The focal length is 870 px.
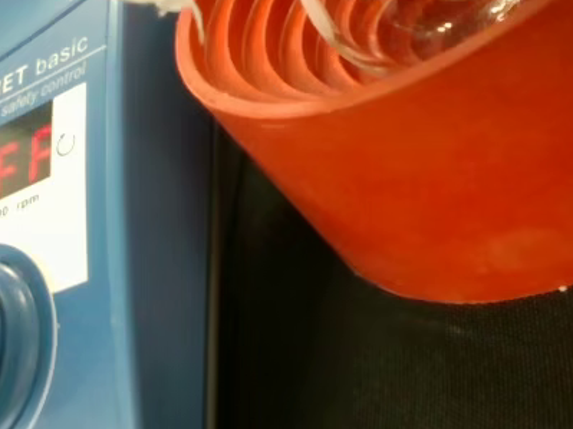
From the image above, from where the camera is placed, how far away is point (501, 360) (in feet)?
0.445

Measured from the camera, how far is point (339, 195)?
13.5 cm

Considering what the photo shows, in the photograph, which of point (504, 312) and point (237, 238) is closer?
point (504, 312)

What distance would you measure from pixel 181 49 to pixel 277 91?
0.80 inches

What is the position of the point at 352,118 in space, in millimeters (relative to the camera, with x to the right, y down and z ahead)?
(9, -13, 118)

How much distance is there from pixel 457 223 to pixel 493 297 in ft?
0.062

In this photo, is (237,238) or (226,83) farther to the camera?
(237,238)

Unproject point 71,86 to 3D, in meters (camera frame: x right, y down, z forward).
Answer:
(-0.040, -0.024, 0.161)

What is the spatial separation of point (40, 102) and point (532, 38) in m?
0.095

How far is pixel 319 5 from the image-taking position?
147 millimetres

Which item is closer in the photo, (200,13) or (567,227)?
(567,227)

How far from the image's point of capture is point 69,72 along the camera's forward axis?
0.163m

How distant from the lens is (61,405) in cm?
13.9

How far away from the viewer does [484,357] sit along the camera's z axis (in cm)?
13.8

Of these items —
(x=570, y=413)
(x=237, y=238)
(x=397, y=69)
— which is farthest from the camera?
(x=237, y=238)

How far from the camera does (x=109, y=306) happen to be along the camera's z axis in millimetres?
138

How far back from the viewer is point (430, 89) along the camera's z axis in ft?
0.368

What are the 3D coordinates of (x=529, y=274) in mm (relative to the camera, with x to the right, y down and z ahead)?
(37, 9, 137)

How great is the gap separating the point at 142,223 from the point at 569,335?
6.9cm

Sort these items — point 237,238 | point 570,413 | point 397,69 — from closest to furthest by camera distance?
point 570,413, point 397,69, point 237,238

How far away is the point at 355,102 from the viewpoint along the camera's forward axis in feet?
0.381

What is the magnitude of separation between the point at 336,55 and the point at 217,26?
0.075ft
